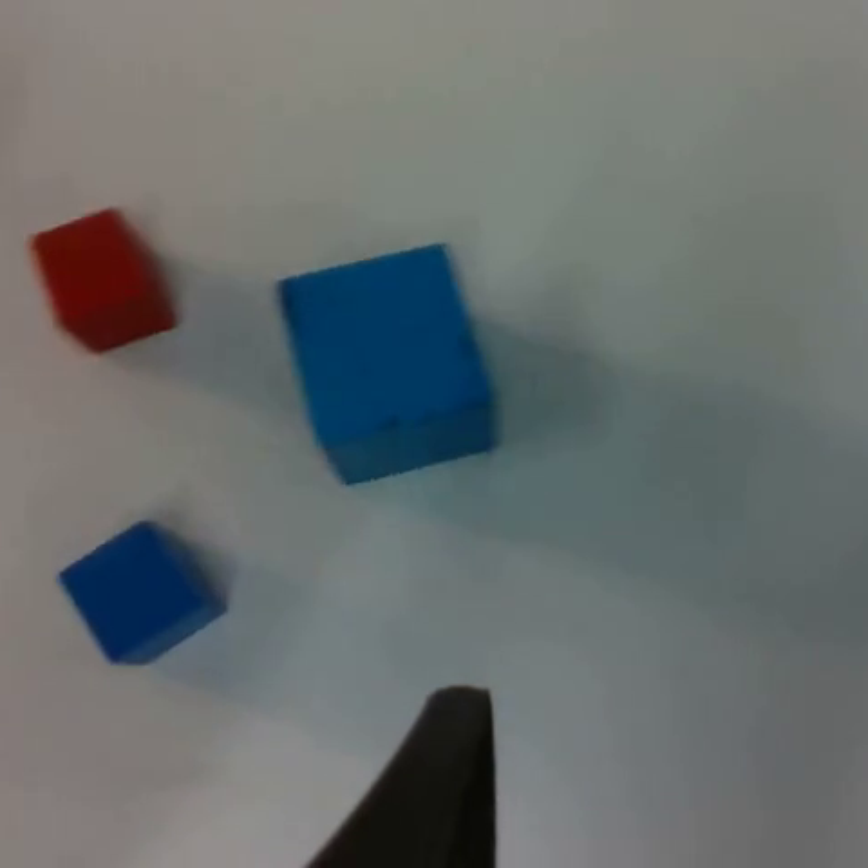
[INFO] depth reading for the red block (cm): 32.2
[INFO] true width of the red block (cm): 3.1
